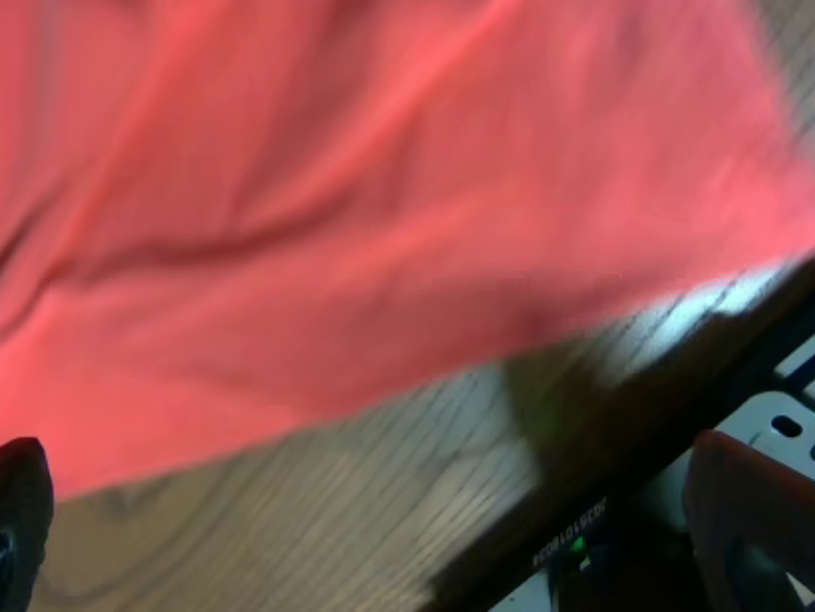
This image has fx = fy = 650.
Question: Please report the up or down distance, in the wrist camera image, between the gripper's pointing line and the T-shirt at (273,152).
Answer: Up by 0.4 cm

Question: can u tell if the T-shirt is left or right of gripper
Answer: Left

Question: Distance from the jaw tips to the T-shirt along the approach axis?
Answer: 16.5 cm

